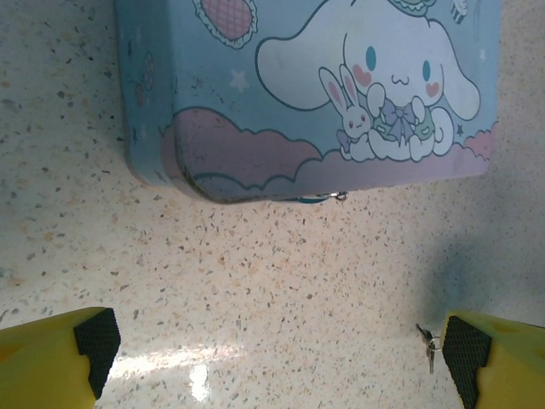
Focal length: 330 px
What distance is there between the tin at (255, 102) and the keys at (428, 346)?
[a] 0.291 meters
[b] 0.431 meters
[a] 0.291 meters
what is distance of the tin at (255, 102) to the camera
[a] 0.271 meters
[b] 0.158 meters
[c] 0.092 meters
[c] 0.092 meters
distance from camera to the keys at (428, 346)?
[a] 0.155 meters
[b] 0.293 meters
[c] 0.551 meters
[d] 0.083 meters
[b] 0.293 meters
